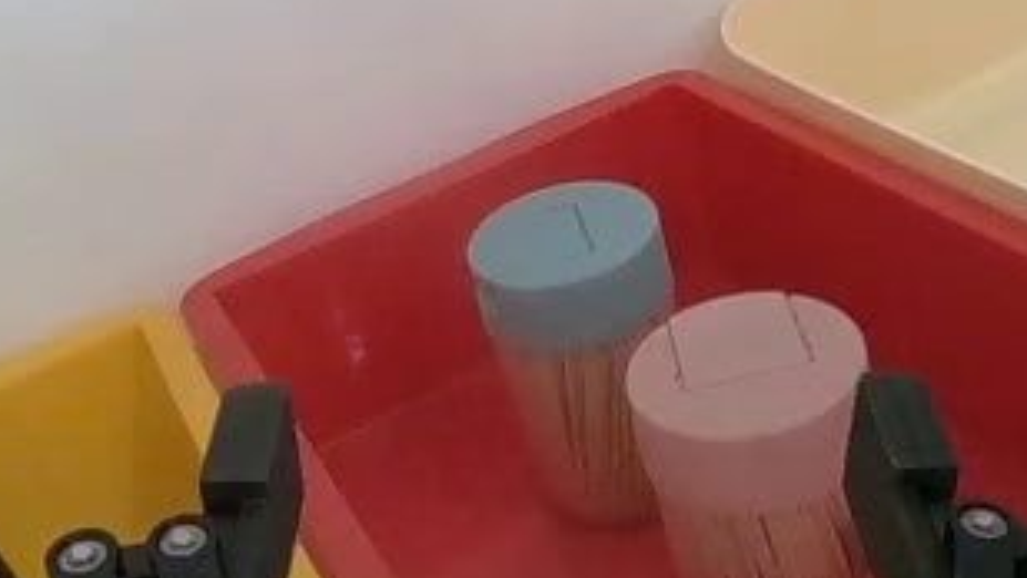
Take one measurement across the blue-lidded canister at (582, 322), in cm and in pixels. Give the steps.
Physical span ≈ 9.2 cm
Edge pixels: (552, 186), (627, 520)
Apparent span = √((627 - 552)² + (520 - 186)²) = 342 px
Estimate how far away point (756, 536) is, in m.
0.265
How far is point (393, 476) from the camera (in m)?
0.402
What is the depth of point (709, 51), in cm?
46.6
